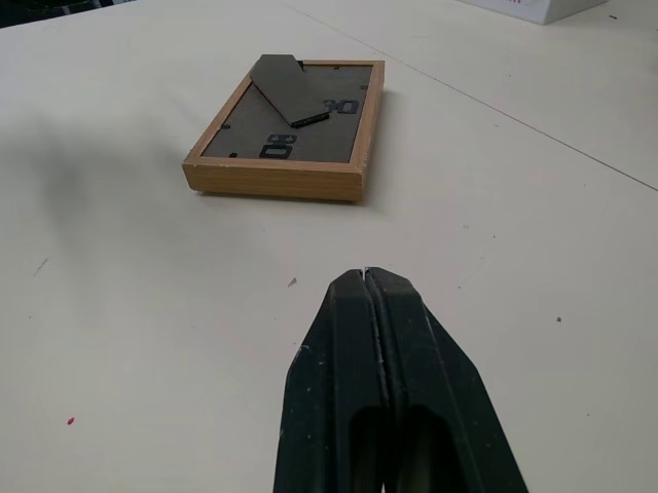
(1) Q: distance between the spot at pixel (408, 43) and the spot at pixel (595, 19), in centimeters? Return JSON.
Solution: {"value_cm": 23.2}
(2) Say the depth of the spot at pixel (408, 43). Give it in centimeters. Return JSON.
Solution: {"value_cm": 43.4}
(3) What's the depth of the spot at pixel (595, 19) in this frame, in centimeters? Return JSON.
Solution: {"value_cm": 46.6}
